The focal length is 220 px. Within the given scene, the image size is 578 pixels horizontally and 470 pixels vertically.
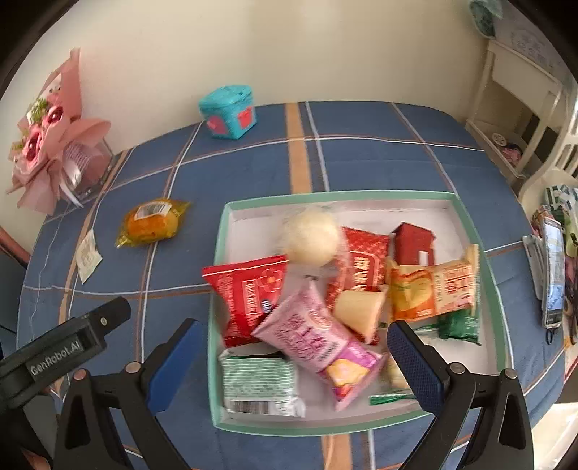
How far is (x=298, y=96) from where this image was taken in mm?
388

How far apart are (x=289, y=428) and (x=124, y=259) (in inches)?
11.77

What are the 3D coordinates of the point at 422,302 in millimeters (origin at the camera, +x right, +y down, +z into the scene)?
(100, 37, 149)

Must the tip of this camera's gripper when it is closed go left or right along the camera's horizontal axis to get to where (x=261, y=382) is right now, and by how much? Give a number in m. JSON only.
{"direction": "left", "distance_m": 0.027}

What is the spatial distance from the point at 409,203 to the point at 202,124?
0.43 meters

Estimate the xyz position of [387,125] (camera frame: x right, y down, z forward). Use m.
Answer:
(0.176, -0.240, 0.338)

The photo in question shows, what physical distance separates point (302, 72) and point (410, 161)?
0.28m

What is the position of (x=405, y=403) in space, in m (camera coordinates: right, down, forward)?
(0.105, 0.138, 0.154)

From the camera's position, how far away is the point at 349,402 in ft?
0.50

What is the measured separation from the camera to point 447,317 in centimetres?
16.7

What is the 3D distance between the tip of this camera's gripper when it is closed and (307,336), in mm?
33

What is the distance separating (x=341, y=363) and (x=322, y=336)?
0.03m

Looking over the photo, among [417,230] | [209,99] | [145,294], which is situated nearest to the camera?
[417,230]

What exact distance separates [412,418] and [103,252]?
0.45 m

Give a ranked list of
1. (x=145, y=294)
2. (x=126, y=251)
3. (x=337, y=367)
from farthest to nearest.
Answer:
(x=126, y=251) > (x=145, y=294) > (x=337, y=367)

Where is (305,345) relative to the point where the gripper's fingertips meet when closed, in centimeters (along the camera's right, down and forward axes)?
(0.8, 2.8, 2.1)

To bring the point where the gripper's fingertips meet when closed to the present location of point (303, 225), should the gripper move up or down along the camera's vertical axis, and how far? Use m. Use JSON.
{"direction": "up", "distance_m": 0.063}

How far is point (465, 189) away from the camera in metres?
0.26

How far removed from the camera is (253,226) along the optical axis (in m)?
0.25

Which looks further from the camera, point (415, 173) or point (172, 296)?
point (415, 173)

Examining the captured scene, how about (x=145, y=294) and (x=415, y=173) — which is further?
(x=415, y=173)

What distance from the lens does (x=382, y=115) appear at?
358mm

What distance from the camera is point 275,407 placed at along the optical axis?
14.5cm

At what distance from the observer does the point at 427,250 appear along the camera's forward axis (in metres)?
0.20

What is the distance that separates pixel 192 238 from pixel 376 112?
1.365ft

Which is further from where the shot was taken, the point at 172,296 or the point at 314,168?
the point at 314,168

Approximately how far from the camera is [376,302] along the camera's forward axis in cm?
15.3
